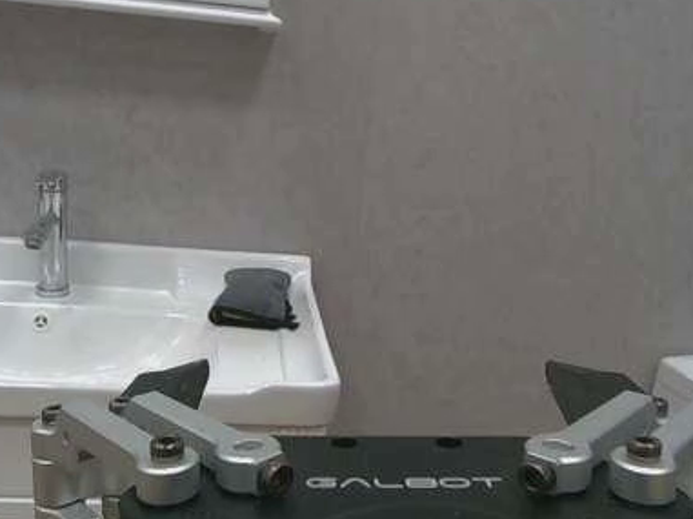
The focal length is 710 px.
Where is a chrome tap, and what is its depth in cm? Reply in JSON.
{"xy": [48, 237], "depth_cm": 103.6}
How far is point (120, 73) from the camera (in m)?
1.090
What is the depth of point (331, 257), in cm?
119.3
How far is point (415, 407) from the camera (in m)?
1.265
